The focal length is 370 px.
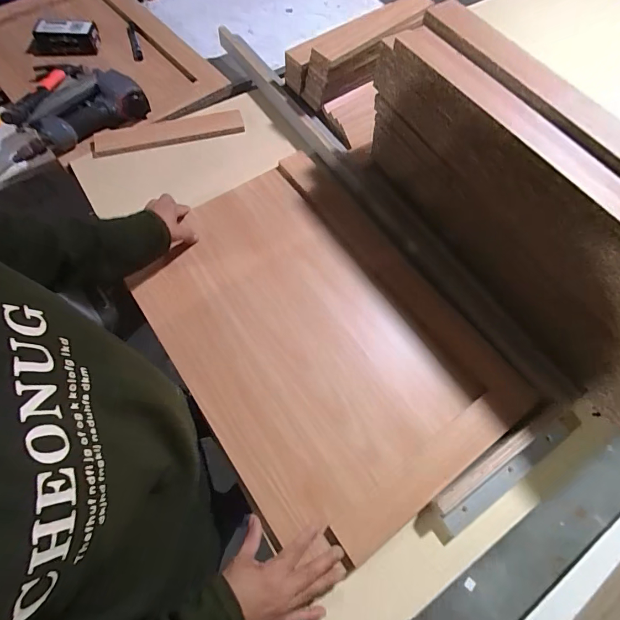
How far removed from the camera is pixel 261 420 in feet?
1.729

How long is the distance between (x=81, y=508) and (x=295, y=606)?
0.312 metres

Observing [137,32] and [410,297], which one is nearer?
[410,297]

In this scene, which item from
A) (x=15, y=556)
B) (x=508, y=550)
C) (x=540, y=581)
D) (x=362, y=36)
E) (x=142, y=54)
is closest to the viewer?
(x=15, y=556)

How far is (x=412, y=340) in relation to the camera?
58.1 centimetres

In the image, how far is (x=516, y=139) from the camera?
0.447 meters

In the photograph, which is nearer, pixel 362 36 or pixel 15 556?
pixel 15 556

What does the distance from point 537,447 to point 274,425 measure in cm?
35.8

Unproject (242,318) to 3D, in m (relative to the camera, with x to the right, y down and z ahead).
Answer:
(-0.106, 0.013, 0.585)

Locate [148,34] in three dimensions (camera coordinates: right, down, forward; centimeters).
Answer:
(-37.2, -63.6, 86.4)

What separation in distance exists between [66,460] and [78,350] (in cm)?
7.8

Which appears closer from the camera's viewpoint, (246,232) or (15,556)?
(15,556)

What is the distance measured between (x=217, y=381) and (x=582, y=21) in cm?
146.5

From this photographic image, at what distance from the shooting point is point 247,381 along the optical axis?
1.803 feet

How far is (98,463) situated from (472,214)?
57.5 cm

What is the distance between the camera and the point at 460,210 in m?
0.600

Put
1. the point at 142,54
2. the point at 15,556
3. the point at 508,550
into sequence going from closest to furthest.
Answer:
the point at 15,556, the point at 142,54, the point at 508,550

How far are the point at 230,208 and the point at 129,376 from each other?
1.389 feet

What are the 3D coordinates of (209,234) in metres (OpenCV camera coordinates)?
(-0.171, -0.128, 0.636)

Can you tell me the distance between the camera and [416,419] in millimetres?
521

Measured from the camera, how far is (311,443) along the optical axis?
1.683 feet

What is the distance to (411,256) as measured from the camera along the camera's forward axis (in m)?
0.640

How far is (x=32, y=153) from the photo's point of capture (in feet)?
2.198
